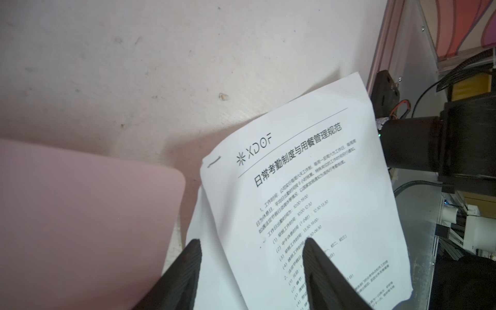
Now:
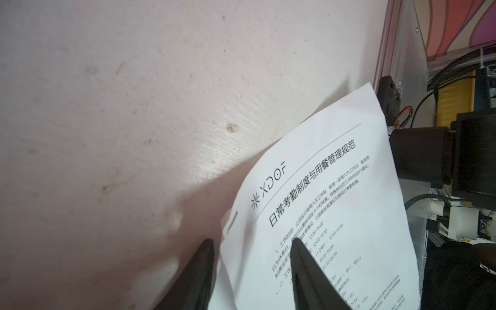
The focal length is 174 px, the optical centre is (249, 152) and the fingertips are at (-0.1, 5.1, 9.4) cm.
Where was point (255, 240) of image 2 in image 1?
[240, 194]
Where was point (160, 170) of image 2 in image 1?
[163, 120]
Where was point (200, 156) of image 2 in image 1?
[195, 115]
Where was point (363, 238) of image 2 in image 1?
[348, 217]
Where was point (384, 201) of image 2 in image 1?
[371, 185]
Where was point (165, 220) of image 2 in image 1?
[164, 159]
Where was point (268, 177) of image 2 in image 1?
[254, 142]
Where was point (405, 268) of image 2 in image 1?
[395, 255]
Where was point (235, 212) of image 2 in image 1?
[218, 157]
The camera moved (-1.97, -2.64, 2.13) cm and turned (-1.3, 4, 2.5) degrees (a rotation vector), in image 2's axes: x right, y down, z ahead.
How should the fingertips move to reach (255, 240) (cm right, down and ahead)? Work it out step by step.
Match in image 1: (240, 194)
Lens distortion: small
Without the rotation = (240, 194) rotated by (1.3, -4, -2.5) degrees = (230, 191)
Shift in y = 191 − 240 = -49 px
Pixels from centre = 191 − 152 = 39 px
Depth = (focal length × move down − pixels from centre × move ahead) ÷ shift = (174 × (-2.64) − 39 × 2.13) ÷ (-49) = (-459.36 − 83.07) ÷ (-49) = -542.43 ÷ (-49) = 11.1 cm
Right of the camera ≈ 0.3 cm
Down from the camera ≈ 5.3 cm
From the fingertips = (right, down, depth) − fingertips = (0.3, 5.3, 11.1) − (-0.1, 5.1, 9.4) = (0.4, 0.2, 1.7) cm
Would closing now pinch that exact spot? maybe
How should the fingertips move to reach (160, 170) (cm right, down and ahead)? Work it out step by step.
Match in image 1: (163, 120)
Lens distortion: small
Without the rotation = (163, 120) rotated by (1.3, -4, -2.5) degrees = (145, 119)
Shift in y = 119 − 170 = -51 px
Pixels from centre = 119 − 152 = -33 px
Depth = (focal length × move down − pixels from centre × move ahead) ÷ shift = (174 × (-2.64) − (-33) × 2.13) ÷ (-51) = (-459.36 − (-70.29)) ÷ (-51) = -389.07 ÷ (-51) = 7.6 cm
Right of the camera = (x − centre x) × depth ÷ focal length = (160 − 249) × 7.6 ÷ 174 = -3.9 cm
Down from the camera = (y − centre y) × depth ÷ focal length = (170 − 152) × 7.6 ÷ 174 = 0.8 cm
From the fingertips = (right, down, depth) − fingertips = (-3.9, 0.8, 7.6) − (-0.1, 5.1, 9.4) = (-3.8, -4.3, -1.8) cm
Would closing now pinch that exact spot? no
